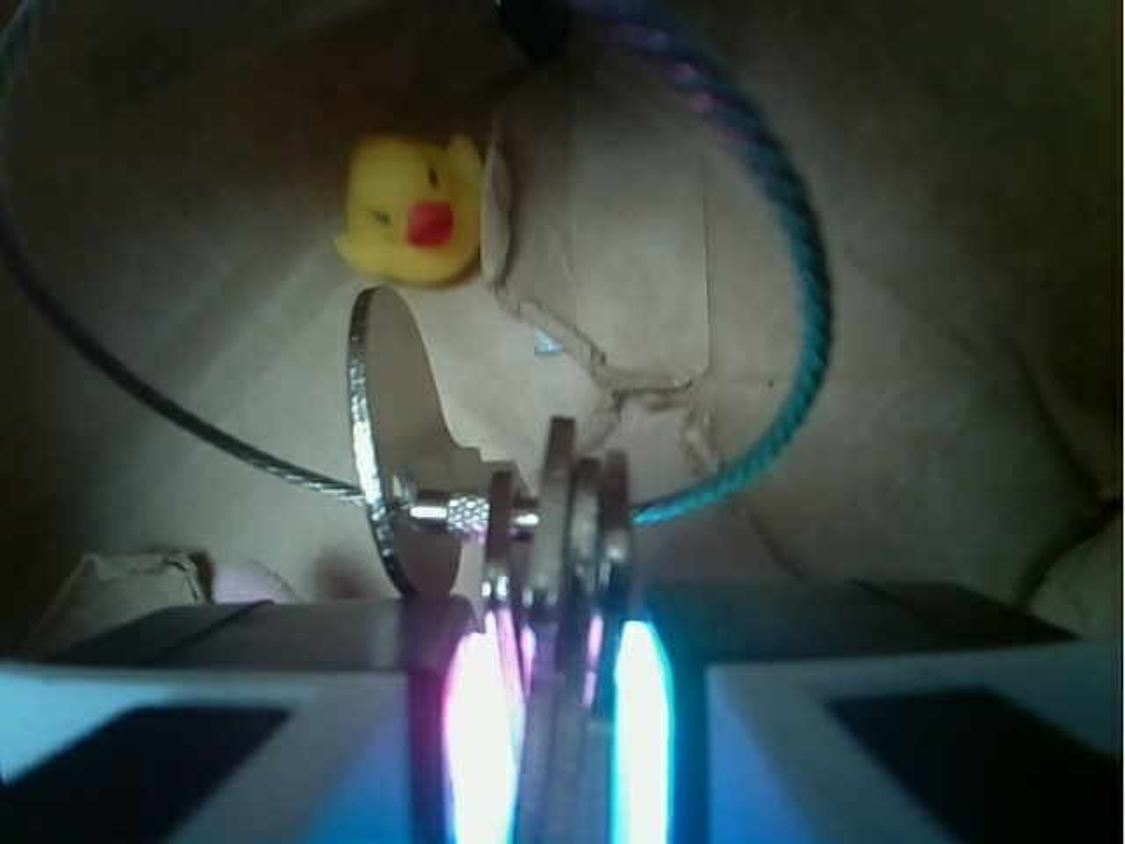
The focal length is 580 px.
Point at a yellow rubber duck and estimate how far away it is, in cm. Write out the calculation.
Pixel: (412, 232)
Opposite edges: (405, 279), (413, 141)
Size in the image = √((413 − 405)² + (279 − 141)²) = 138 px
Real size ≈ 2.8 cm
Depth = focal length × real size ÷ size in the image = 580 × 2.8 ÷ 138 = 11.8 cm
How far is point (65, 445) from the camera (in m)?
0.130
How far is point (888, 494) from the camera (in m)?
0.116
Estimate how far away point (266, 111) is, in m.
0.120
